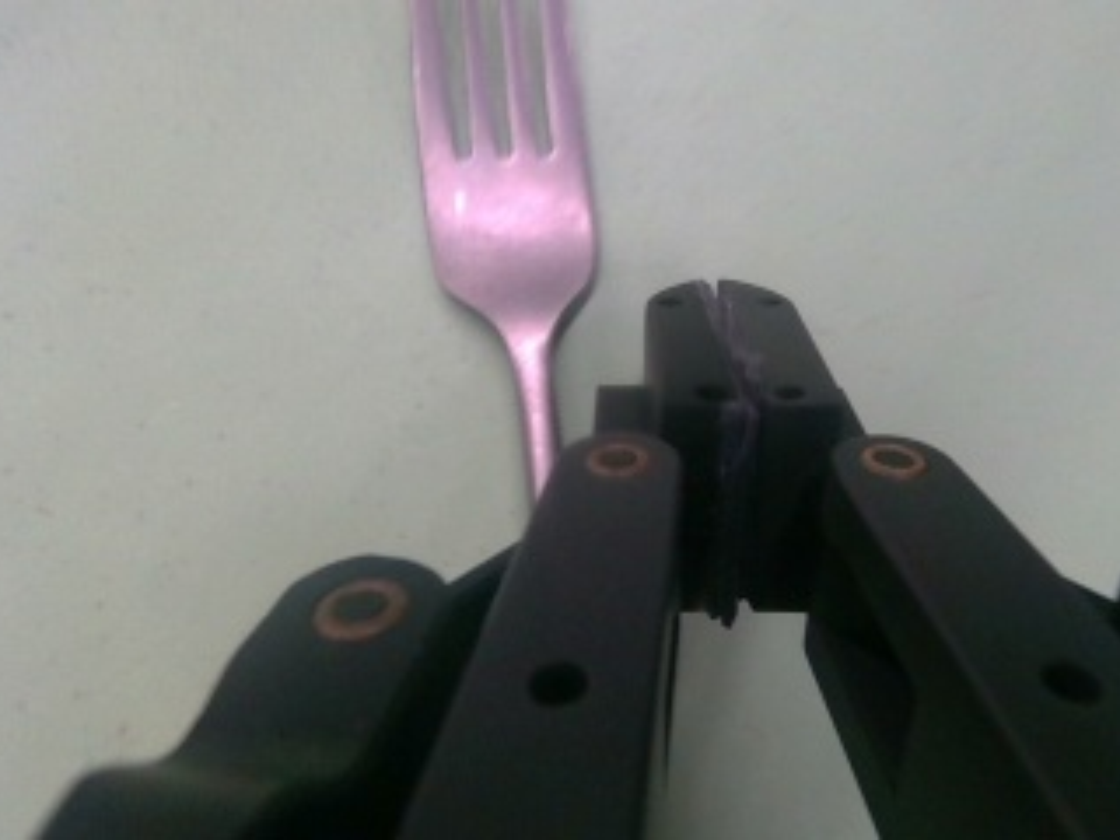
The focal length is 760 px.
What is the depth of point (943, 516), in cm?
7.1
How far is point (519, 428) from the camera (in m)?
0.112
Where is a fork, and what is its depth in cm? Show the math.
Pixel: (502, 211)
Edges: (432, 251), (596, 234)
Apparent size = √((596 − 432)² + (251 − 234)²) = 165 px
Actual size ≈ 2.4 cm
Distance from the camera = focal length × actual size / apparent size = 760 × 2.4 / 165 = 11.1 cm
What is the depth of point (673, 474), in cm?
7.7
